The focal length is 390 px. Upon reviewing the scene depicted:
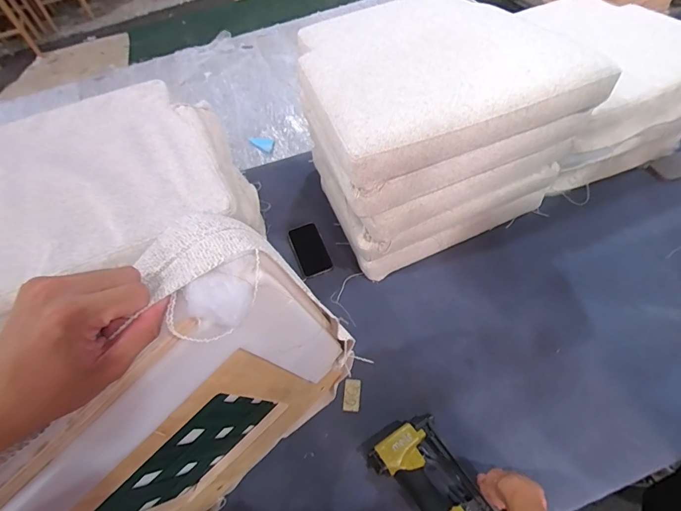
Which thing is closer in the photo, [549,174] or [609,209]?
[549,174]

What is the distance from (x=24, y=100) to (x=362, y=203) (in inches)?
88.00

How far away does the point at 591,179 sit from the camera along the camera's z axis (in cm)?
106.8

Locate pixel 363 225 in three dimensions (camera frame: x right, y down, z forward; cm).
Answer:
(4.8, -6.3, 80.6)

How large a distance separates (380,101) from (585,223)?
67.5 centimetres

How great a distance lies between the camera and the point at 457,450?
0.698m

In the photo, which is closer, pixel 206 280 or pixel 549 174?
pixel 206 280

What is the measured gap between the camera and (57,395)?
0.244 m

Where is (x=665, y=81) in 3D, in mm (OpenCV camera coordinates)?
(744, -398, 884)

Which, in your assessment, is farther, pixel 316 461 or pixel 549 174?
pixel 549 174

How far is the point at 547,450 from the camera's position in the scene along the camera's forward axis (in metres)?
0.691

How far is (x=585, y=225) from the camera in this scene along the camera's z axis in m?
0.982

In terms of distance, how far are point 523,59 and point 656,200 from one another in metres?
0.666

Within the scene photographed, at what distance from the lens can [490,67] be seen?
2.205ft

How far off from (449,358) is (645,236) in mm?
611

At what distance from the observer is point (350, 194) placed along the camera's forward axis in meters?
0.680

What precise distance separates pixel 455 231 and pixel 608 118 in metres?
0.413

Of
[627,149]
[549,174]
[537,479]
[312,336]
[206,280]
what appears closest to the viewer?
[206,280]

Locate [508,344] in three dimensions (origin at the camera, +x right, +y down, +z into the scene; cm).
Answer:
(35.1, 18.5, 80.6)

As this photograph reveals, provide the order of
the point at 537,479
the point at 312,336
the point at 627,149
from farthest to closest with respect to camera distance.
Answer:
1. the point at 627,149
2. the point at 537,479
3. the point at 312,336

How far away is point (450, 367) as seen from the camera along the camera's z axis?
789 millimetres

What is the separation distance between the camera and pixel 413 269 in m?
0.946

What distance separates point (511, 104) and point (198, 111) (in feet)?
2.095
